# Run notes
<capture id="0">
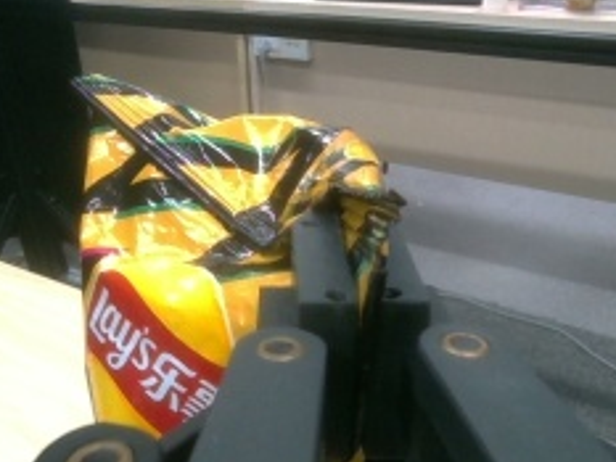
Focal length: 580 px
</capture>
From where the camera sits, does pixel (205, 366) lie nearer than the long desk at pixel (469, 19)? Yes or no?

yes

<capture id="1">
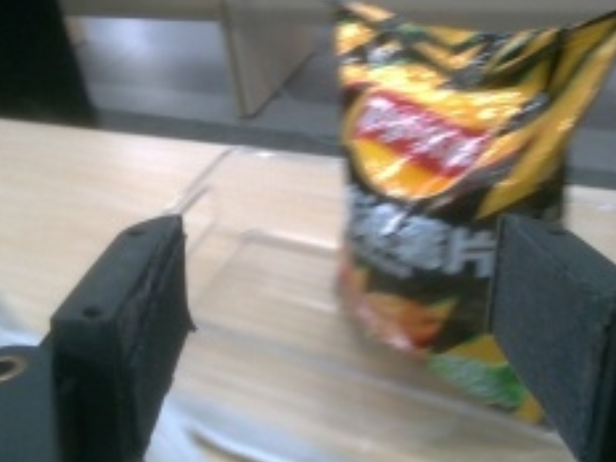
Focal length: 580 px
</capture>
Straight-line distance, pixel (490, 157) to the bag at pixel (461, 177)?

1.4 cm

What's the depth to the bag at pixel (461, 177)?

23.7 cm

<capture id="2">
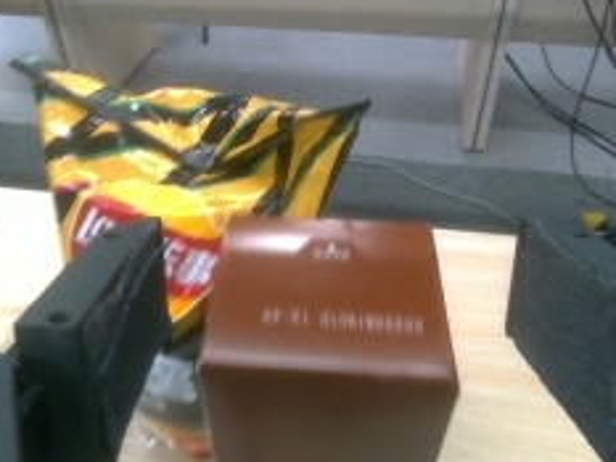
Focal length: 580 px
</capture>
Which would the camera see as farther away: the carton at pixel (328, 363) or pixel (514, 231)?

pixel (514, 231)

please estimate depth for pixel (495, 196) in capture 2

146.6 cm

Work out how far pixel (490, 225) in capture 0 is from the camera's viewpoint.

189.3 cm

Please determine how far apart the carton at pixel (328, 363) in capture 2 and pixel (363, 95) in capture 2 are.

178.7 cm

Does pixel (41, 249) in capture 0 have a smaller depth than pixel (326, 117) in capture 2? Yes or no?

no

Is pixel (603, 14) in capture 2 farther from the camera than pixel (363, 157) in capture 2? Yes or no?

no

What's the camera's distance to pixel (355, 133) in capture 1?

26.3 cm

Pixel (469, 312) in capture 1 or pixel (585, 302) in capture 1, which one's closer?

pixel (585, 302) in capture 1

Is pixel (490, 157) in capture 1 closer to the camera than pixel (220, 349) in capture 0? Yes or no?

no

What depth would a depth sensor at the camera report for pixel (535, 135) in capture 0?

135.3 cm

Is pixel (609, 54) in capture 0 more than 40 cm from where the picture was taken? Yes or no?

yes

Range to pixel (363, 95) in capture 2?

183.4 cm

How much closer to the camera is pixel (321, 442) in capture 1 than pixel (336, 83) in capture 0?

120.2 cm

